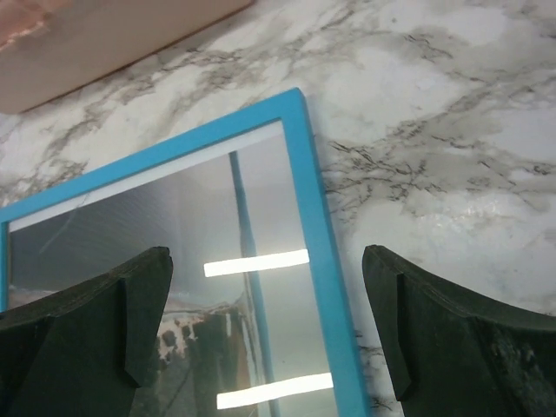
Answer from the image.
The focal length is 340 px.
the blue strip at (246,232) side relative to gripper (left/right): Left
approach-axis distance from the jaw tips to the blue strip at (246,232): 100 millimeters
